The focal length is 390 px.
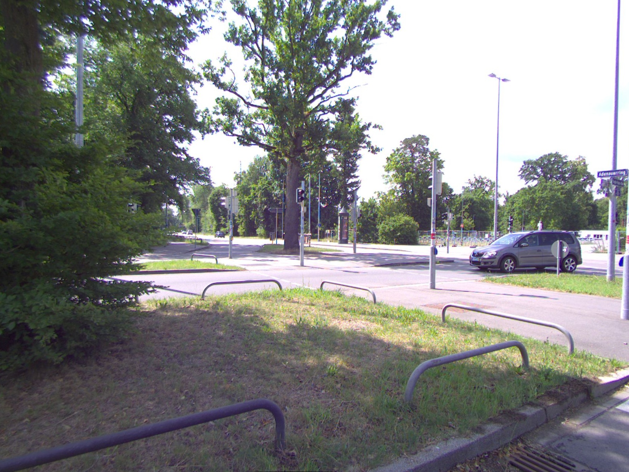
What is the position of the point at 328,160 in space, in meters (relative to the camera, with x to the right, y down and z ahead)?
(2.66, -13.75, 73.54)

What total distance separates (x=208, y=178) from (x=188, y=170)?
4.63m

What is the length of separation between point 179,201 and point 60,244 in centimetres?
6556

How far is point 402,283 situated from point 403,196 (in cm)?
7142

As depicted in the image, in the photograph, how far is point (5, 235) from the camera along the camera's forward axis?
10.6 feet

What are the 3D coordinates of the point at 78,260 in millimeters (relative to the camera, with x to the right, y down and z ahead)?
(-2320, 227, 3676)

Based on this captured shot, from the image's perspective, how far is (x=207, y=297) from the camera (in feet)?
23.9

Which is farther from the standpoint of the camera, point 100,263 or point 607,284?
point 607,284

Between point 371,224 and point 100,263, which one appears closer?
point 100,263

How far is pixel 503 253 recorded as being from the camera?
1610cm

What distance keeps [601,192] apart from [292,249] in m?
15.4

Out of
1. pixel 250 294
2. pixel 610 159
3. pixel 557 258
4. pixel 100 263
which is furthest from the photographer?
pixel 557 258

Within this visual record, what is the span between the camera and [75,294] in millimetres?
3831

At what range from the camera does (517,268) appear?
16195mm

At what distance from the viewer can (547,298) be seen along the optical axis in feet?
29.3

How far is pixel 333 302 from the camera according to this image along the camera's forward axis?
24.4ft

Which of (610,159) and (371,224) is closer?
(610,159)

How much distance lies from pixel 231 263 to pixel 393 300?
770cm

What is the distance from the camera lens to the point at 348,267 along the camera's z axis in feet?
50.0

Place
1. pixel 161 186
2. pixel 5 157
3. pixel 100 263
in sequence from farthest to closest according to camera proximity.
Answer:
pixel 161 186 > pixel 100 263 > pixel 5 157

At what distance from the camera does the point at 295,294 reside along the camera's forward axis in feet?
27.3

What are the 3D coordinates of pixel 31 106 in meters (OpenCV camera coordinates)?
(-3.01, -1.33, 3.98)

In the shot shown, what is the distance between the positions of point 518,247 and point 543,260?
122 cm
